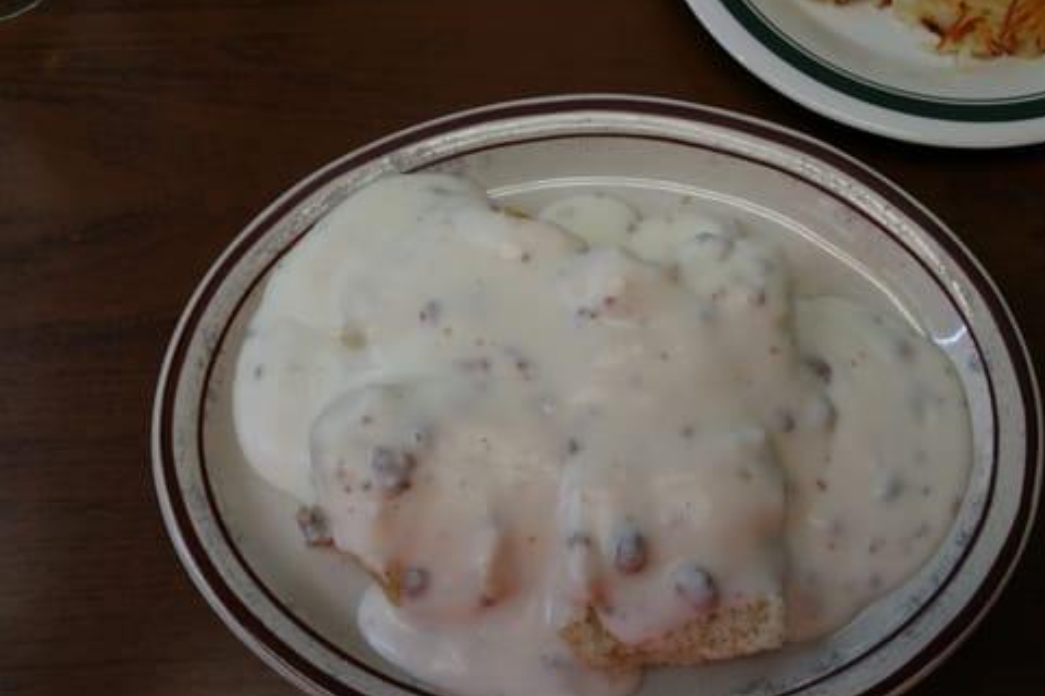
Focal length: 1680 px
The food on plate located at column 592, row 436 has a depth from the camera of 53.6 cm.
